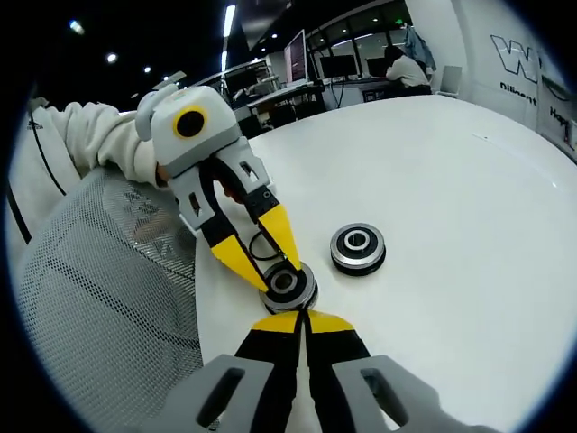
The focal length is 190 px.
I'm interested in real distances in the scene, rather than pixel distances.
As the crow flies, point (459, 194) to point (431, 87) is two hundred twenty-eight centimetres.
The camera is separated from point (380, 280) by thirteen centimetres.
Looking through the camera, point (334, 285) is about fourteen centimetres away.
